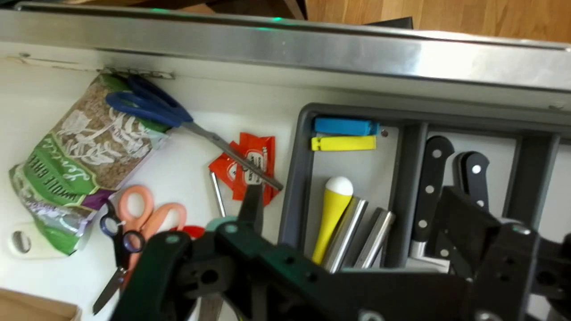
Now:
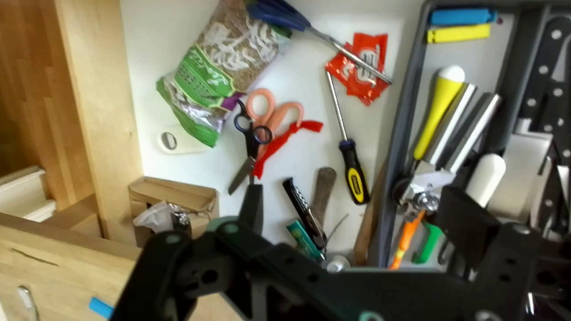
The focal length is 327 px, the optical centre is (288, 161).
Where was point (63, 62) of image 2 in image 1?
out of view
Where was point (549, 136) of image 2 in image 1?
[447, 263]
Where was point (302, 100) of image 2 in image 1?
[184, 202]
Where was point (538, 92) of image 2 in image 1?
[428, 213]
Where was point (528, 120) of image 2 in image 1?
[422, 243]
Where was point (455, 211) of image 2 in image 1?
on the gripper
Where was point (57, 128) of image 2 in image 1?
out of view
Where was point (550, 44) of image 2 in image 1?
[432, 163]
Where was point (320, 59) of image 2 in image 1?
[204, 158]
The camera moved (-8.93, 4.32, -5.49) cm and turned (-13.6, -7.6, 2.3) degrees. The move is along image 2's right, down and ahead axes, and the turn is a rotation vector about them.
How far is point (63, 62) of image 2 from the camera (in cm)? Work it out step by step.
Match in image 1: out of view, so can't triangulate
Estimated depth ~ 154.8 cm
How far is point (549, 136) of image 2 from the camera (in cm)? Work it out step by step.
Match in image 1: (447, 263)
Lens distortion: small
With the camera's turn undone = (447, 263) rotated by (13.6, 7.6, -2.3) degrees = (499, 179)
Shift in x = 499 - 549 = -50 px
Pixels from centre = 499 - 288 = 211 px
Depth = (focal length * move right - pixels from centre * move ahead) / shift = (327 * (-8.93) - 211 * (-5.49)) / (-50) = (-2920.11 - (-1158.39)) / (-50) = -1761.72 / (-50) = 35.2 cm
